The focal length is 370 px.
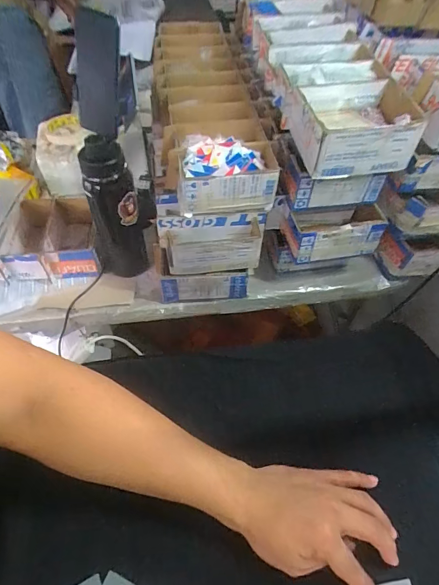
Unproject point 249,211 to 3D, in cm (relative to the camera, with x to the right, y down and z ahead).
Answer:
(5.0, -13.5, 61.7)

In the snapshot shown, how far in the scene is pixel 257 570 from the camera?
1.111ft

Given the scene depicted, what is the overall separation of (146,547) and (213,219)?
461mm

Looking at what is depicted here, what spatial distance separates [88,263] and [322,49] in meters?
0.56

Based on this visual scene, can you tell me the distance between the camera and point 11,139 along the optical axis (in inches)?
37.17

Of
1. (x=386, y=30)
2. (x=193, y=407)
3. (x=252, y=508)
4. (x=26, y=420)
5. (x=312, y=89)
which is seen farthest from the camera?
(x=386, y=30)

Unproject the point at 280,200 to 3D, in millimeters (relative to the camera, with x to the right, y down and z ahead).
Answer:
(109, -163, 661)

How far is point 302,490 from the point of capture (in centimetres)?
35.2

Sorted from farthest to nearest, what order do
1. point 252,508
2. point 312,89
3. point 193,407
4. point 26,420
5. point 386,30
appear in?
point 386,30 → point 312,89 → point 193,407 → point 252,508 → point 26,420

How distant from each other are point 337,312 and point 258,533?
0.74 metres

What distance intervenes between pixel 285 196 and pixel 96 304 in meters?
0.40

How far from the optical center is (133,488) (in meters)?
0.34

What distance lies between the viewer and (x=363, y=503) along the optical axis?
349 millimetres

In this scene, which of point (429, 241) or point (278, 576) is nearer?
point (278, 576)

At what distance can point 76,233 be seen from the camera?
82.1 centimetres

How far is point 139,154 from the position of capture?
0.86 metres

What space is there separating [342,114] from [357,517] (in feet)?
1.90

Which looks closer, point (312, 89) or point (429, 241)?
point (312, 89)

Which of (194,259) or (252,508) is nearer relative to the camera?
(252,508)

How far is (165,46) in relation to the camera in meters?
0.89

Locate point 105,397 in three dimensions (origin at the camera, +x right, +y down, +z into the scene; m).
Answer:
(-0.102, 0.094, 0.330)

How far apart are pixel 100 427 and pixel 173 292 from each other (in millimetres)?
374

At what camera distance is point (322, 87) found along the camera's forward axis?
1.899 feet
